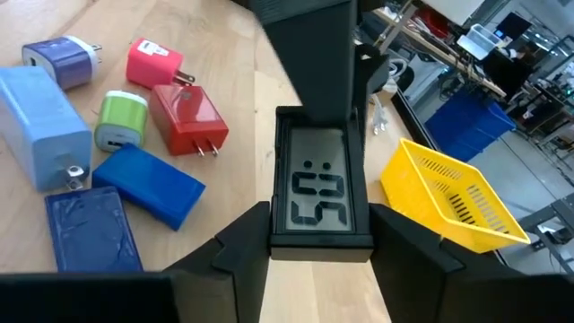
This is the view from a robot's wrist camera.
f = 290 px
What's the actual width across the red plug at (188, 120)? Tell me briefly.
5.5 cm wide.

